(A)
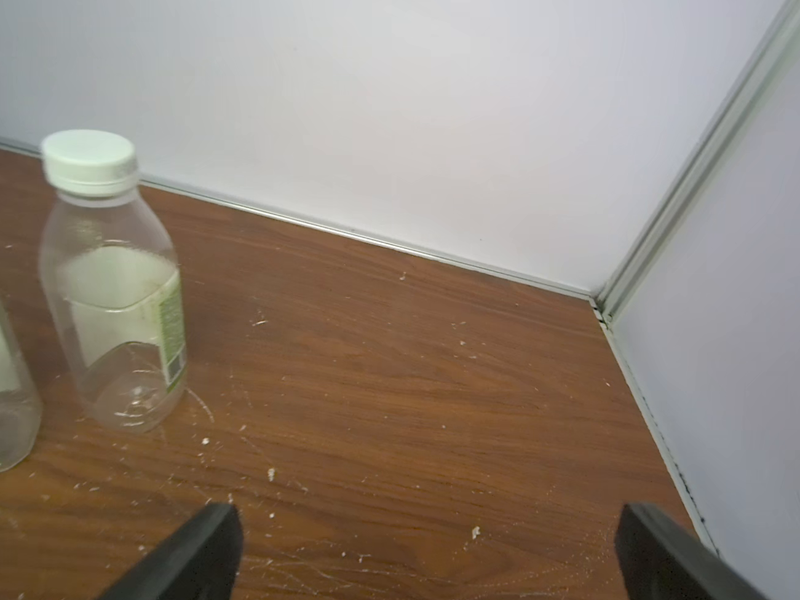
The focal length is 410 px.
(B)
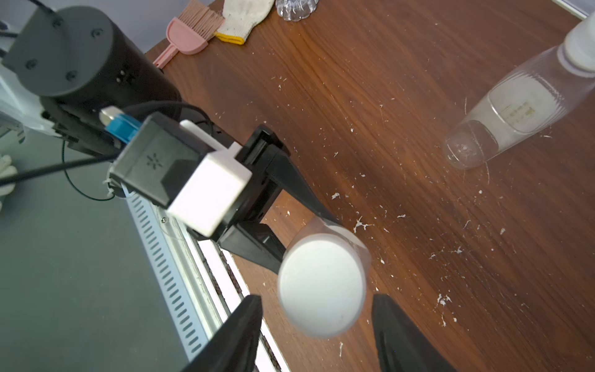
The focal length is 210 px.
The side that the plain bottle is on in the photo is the right.
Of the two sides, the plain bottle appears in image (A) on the left.
